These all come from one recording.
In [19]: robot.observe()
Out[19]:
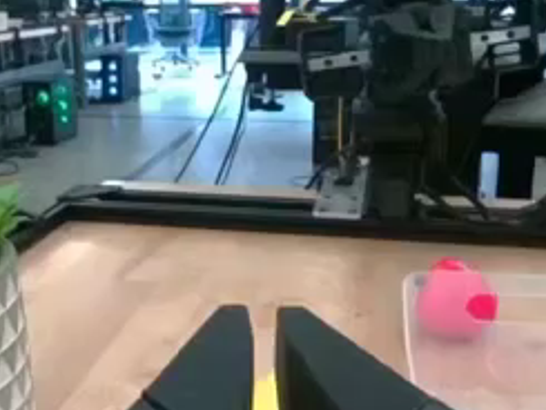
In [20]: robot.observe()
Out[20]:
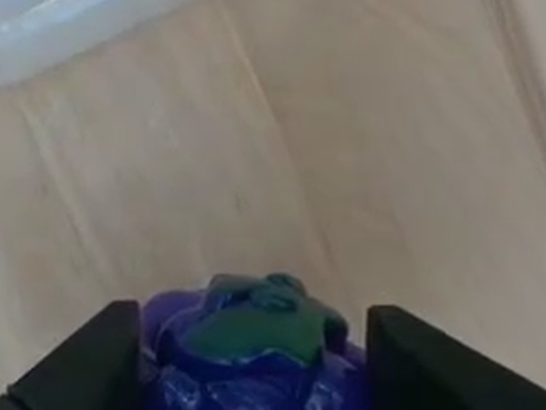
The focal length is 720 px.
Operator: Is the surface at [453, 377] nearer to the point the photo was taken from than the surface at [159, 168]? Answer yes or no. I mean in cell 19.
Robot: yes
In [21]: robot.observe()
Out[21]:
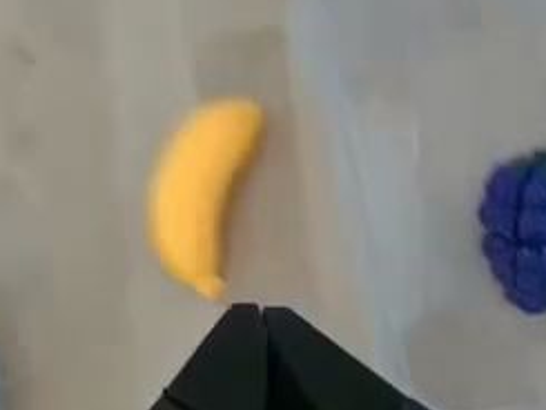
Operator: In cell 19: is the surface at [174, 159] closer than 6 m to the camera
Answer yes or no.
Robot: yes
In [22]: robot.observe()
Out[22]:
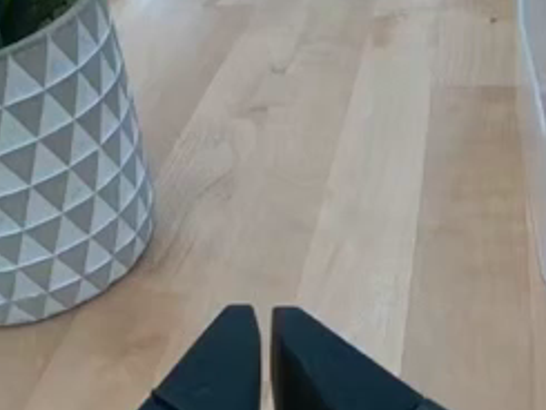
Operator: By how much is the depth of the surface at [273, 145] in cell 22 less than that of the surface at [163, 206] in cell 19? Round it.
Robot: 0.4 m
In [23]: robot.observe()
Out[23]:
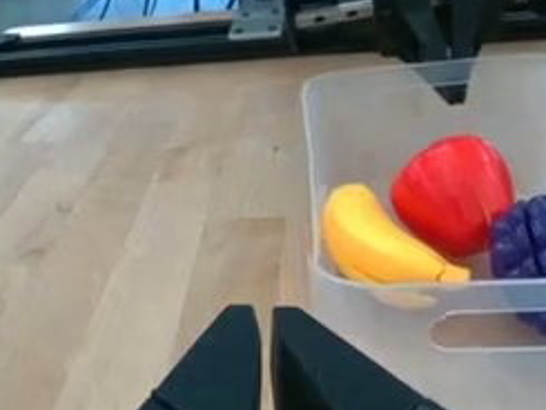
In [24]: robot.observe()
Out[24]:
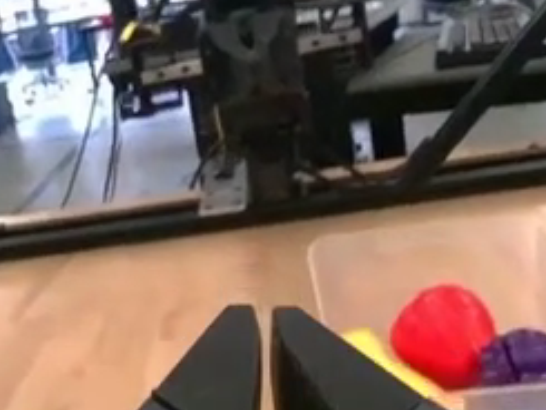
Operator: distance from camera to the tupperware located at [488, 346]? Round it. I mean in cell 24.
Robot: 0.4 m
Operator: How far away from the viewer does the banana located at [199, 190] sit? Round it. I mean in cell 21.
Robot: 0.3 m
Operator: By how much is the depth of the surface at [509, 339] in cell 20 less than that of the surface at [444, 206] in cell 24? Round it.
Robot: 0.6 m
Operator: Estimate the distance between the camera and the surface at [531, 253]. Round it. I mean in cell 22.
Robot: 0.3 m
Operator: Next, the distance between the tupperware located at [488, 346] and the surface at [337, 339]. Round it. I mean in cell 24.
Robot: 0.3 m
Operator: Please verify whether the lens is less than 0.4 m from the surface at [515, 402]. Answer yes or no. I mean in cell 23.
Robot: yes
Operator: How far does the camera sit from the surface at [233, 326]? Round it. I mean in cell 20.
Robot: 0.1 m
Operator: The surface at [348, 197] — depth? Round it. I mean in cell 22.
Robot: 0.4 m
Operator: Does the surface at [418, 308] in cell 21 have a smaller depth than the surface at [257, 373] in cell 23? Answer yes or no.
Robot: no
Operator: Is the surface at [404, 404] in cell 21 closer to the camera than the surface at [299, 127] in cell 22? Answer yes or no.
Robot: yes
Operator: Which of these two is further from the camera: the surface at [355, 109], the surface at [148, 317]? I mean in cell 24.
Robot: the surface at [355, 109]
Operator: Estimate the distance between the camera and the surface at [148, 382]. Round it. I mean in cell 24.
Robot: 0.5 m
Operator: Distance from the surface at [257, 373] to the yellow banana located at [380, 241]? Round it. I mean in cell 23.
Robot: 0.3 m
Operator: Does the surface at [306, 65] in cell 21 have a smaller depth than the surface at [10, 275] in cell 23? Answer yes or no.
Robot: yes
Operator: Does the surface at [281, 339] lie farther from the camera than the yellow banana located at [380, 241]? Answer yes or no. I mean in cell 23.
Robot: no
